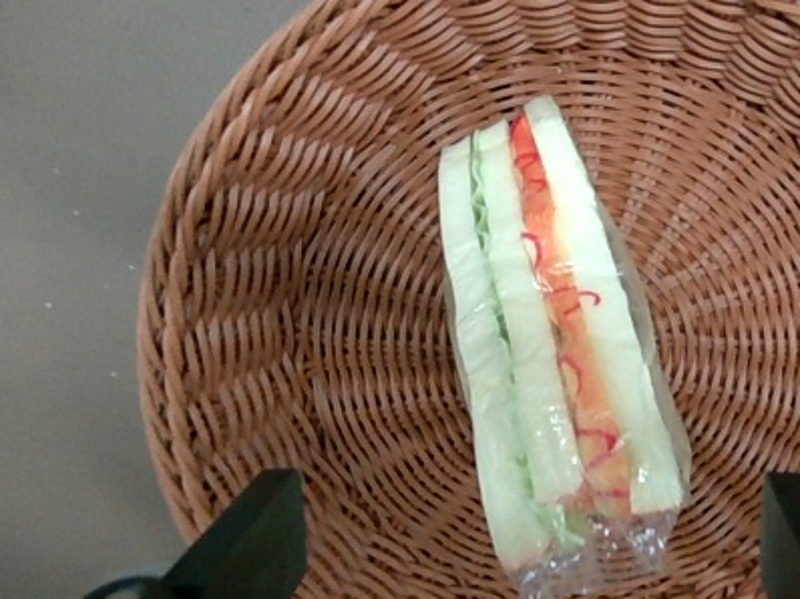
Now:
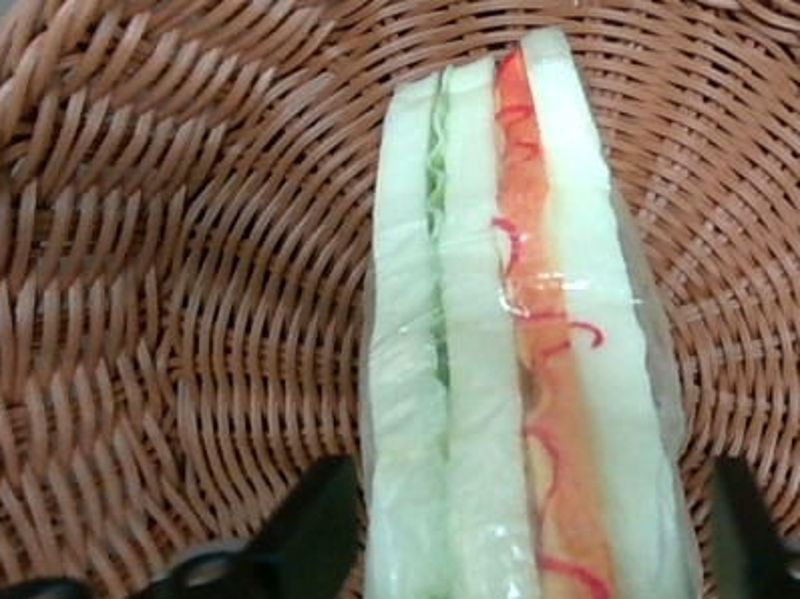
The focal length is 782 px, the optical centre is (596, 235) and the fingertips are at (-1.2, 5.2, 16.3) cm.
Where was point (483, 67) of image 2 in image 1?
[500, 128]
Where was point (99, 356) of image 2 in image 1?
[260, 365]
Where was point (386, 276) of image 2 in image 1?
[458, 279]
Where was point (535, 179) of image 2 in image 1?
[546, 204]
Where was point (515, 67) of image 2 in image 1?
[522, 126]
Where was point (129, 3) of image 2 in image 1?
[262, 122]
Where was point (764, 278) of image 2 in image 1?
[720, 250]
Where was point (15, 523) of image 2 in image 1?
[227, 481]
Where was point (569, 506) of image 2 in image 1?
[589, 396]
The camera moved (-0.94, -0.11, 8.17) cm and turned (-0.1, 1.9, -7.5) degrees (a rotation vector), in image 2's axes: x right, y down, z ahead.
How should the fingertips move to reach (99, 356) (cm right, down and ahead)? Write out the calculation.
Same point in image 1: (260, 365)
Lens distortion: small
Without the rotation = (260, 365) rotated by (0.1, -1.9, 7.5) degrees = (215, 318)
Parallax in x = 215 - 99 = 116 px
Pixels from centre = 215 - 596 = -381 px
Depth = (focal length * move right - pixels from centre * move ahead) / parallax = (782 * (-0.94) - (-381) * 8.17) / 116 = (-735.08 - (-3112.77)) / 116 = 2377.69 / 116 = 20.5 cm
Right of the camera ≈ -13.2 cm
Down from the camera ≈ 3.2 cm
Offset = (right, down, depth) - fingertips = (-13.2, 3.2, 20.5) - (-1.2, 5.2, 16.3) = (-12.0, -2.0, 4.2) cm
Between the fingers? no
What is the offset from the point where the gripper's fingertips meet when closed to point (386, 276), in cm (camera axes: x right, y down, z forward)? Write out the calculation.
Same point in image 1: (458, 279)
Lens distortion: small
Without the rotation = (458, 279) rotated by (0.1, -1.9, 7.5) degrees = (427, 258)
Parallax in x = 427 - 386 = 41 px
Pixels from centre = 427 - 596 = -169 px
Depth = (focal length * move right - pixels from centre * move ahead) / parallax = (782 * (-0.94) - (-169) * 8.17) / 41 = (-735.08 - (-1380.73)) / 41 = 645.65 / 41 = 15.7 cm
Right of the camera = (x - centre x) * depth / focal length = (386 - 596) * 15.7 / 782 = -4.2 cm
Down from the camera = (y - centre y) * depth / focal length = (276 - 235) * 15.7 / 782 = 0.8 cm
Offset = (right, down, depth) - fingertips = (-4.2, 0.8, 15.7) - (-1.2, 5.2, 16.3) = (-3.0, -4.4, -0.6) cm
Between the fingers? no
